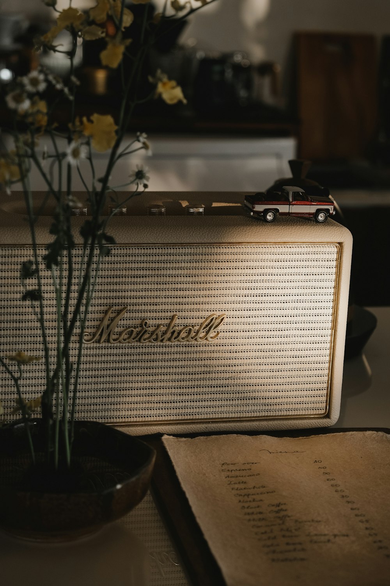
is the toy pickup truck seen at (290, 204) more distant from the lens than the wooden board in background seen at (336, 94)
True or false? False.
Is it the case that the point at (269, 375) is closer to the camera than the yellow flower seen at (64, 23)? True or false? False.
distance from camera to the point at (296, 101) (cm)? 297 centimetres.
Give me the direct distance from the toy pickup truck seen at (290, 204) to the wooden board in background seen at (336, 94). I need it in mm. 2008 millimetres.
